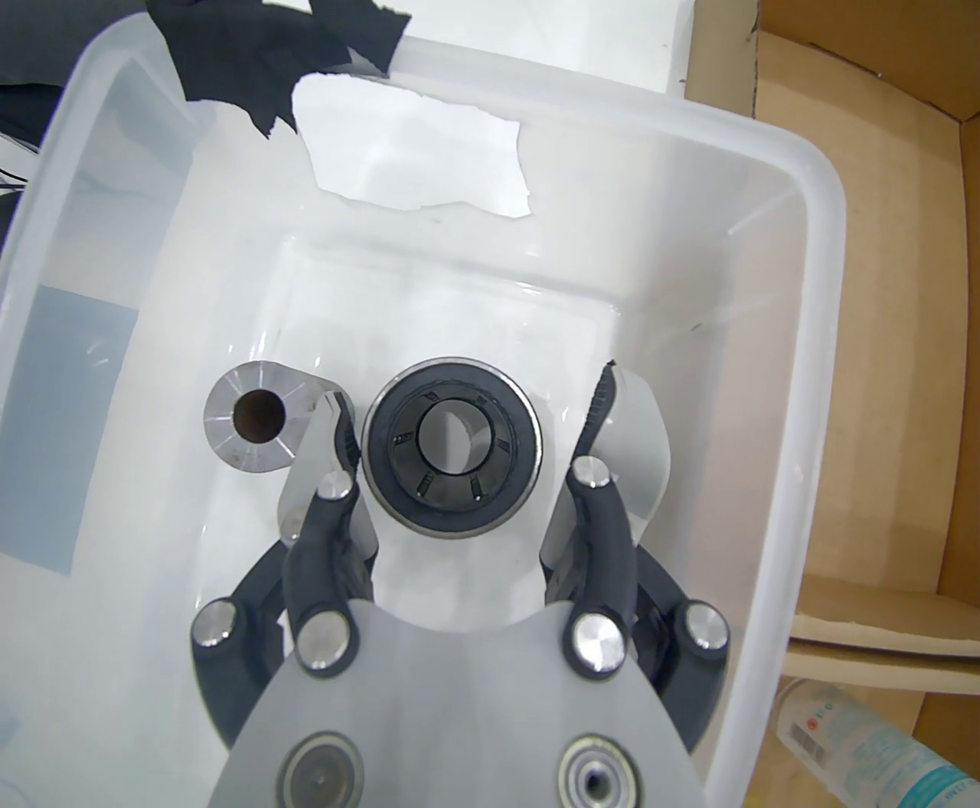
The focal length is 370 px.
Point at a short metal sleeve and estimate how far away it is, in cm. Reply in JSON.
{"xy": [220, 442], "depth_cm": 12.0}
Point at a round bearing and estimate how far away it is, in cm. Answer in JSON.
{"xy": [406, 478], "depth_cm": 10.4}
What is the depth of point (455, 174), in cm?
11.8
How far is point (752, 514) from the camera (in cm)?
8.4
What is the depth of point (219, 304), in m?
0.171
